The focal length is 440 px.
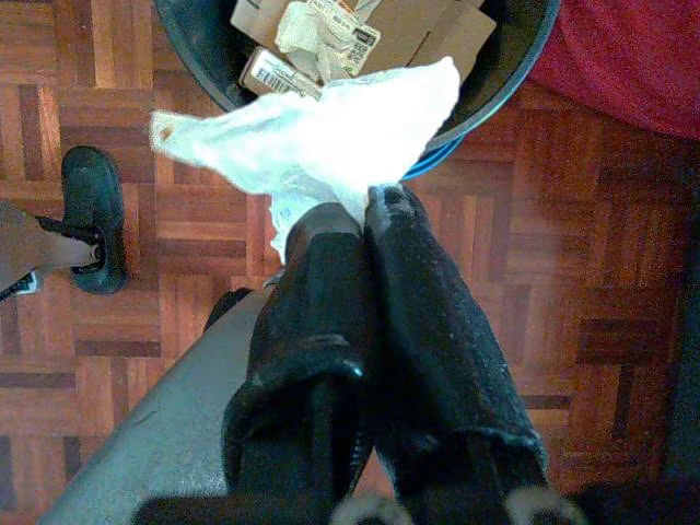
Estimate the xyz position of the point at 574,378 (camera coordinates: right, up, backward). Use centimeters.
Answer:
(36.1, -19.4, -70.3)

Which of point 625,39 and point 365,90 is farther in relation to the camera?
point 625,39

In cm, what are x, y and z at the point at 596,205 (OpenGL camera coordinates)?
(37.2, 7.8, -66.1)

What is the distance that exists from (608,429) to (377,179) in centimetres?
80.7

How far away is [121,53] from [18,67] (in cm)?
14.1

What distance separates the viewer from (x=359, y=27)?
437 mm

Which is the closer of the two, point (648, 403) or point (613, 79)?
point (613, 79)

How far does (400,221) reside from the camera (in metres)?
0.072

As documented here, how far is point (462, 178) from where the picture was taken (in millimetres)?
650

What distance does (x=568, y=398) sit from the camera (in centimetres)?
70.8

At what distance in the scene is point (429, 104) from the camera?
9.5cm

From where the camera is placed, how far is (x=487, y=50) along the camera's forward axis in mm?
397

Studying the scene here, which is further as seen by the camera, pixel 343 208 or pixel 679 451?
pixel 679 451

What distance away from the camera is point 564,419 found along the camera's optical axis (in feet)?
2.340

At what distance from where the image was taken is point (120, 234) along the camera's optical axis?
624 mm

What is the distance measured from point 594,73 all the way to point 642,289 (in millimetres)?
343

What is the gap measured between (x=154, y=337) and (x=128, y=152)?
0.888ft
